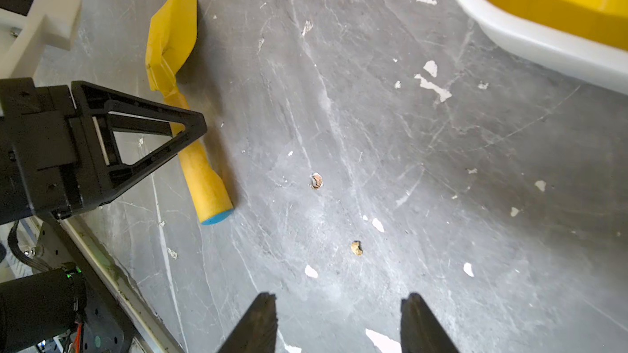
**Question:** Depth reading at the yellow scoop seen at (170, 44)? Measure in centimeters. Say it as you would aloud.
**Answer:** Twenty-six centimetres

**Question:** Relative to the gripper, how far over to the left or right is the yellow scoop seen at (170, 44)? Measure in centimeters. Say it as you would aloud.
**Answer:** Fourteen centimetres left

